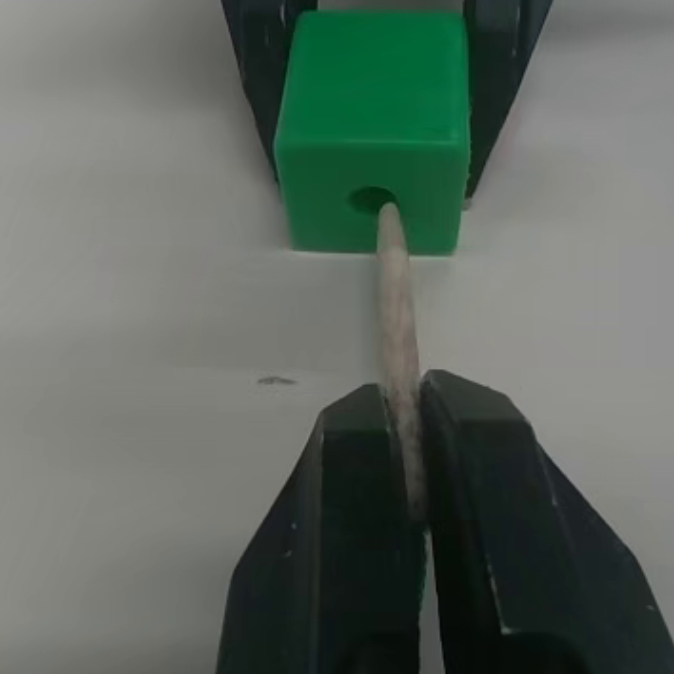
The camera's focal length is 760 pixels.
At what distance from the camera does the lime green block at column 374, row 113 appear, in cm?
~10.9 centimeters
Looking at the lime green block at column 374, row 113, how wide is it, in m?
~0.027 meters
